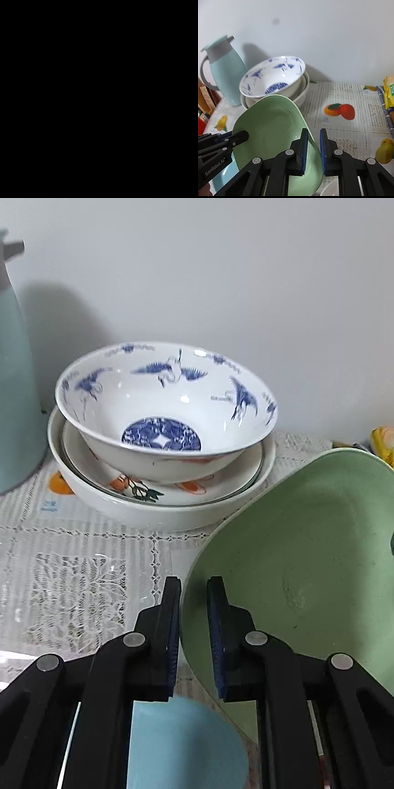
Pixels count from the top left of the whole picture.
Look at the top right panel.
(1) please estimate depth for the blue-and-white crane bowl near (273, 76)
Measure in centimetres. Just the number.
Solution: 33.7
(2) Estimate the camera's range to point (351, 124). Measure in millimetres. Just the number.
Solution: 226
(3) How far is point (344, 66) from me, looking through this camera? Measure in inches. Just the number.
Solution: 12.0
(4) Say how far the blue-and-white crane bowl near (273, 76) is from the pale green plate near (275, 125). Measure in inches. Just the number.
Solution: 8.7
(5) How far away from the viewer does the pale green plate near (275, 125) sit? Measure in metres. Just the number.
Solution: 0.149
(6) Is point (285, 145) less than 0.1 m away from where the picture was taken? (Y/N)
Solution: N.
